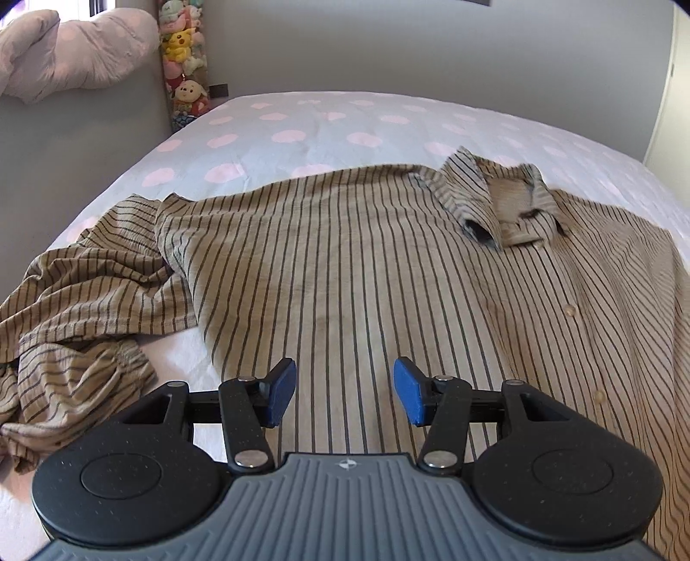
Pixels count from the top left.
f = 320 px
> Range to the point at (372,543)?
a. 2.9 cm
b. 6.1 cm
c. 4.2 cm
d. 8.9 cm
c
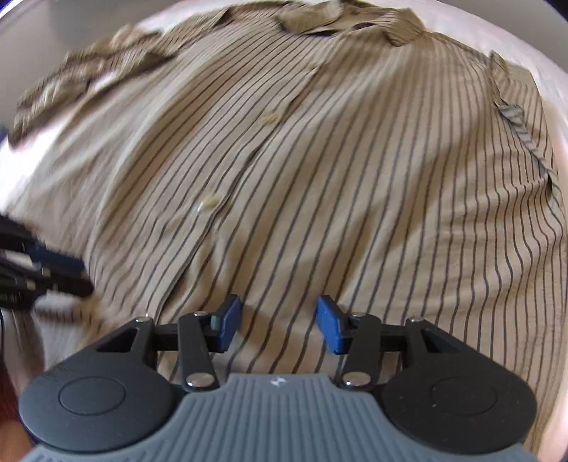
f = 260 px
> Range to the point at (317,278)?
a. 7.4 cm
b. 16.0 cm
b
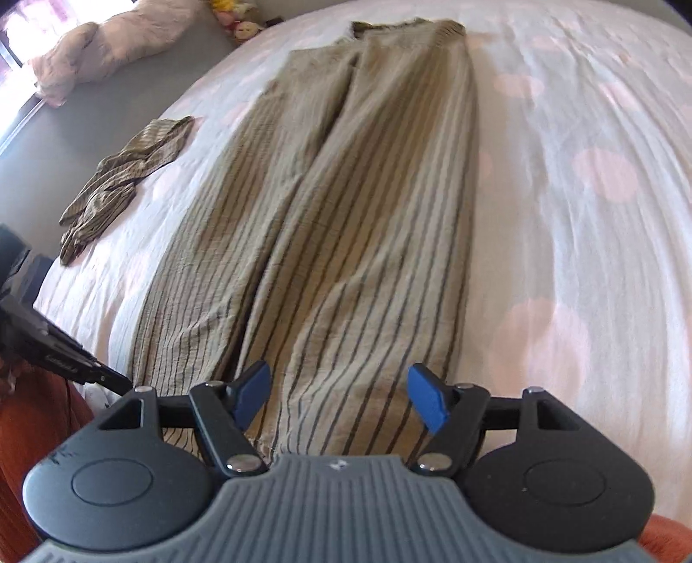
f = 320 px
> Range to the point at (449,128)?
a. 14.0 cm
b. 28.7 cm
b
